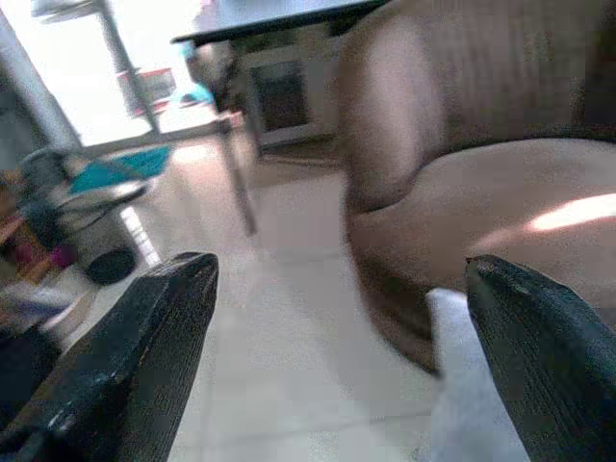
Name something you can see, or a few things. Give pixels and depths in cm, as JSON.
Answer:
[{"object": "sofa", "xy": [462, 163], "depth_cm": 91.6}]

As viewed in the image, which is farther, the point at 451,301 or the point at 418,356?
the point at 418,356

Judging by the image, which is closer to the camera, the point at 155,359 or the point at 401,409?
the point at 155,359

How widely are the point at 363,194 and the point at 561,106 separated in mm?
528

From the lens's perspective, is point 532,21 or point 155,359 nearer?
point 155,359

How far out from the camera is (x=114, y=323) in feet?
0.220

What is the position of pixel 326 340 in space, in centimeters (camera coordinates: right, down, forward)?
(3.5, 28.1, 102.5)

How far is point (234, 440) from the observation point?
2.854 feet

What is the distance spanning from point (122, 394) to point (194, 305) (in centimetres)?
2.8

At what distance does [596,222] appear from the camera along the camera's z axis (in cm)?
65.8

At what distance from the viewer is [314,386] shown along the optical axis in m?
0.933

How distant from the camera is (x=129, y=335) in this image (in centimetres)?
6.4

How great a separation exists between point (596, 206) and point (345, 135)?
467 mm

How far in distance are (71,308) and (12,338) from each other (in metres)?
0.188

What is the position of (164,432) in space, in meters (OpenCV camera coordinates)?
(-0.028, 0.037, 0.073)

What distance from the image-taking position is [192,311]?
8.3cm

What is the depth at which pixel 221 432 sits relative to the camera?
889 millimetres

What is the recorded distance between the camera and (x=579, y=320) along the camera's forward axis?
68 millimetres
